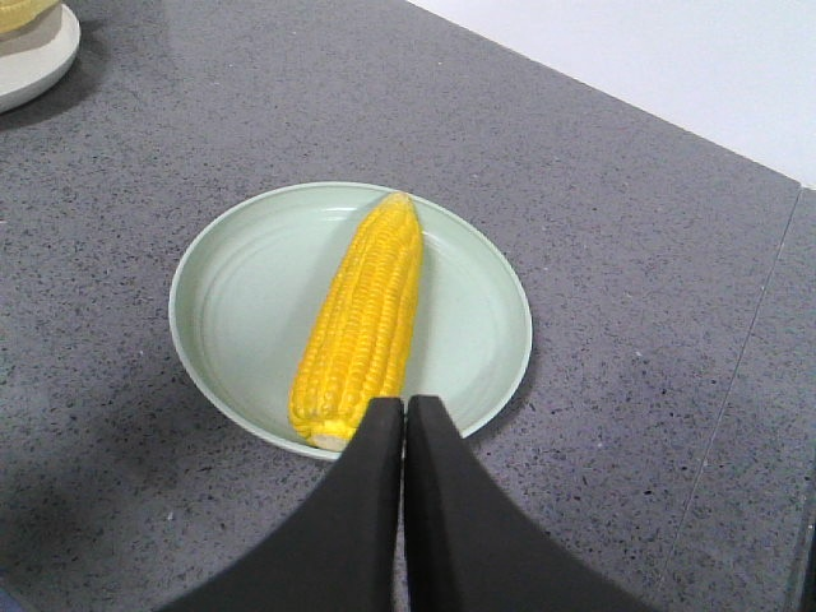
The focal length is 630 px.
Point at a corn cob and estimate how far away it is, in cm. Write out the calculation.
Pixel: (355, 356)
Edges: (323, 306), (411, 338)
Apparent size = √((411 − 323)² + (338 − 306)²) = 94 px
True size ≈ 4.8 cm
Distance = focal length × true size ÷ apparent size = 630 × 4.8 ÷ 94 = 32.2 cm
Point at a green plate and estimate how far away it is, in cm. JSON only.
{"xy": [253, 274], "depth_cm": 37.3}
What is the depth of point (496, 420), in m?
0.345
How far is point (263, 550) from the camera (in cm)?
7.1
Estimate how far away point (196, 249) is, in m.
0.356
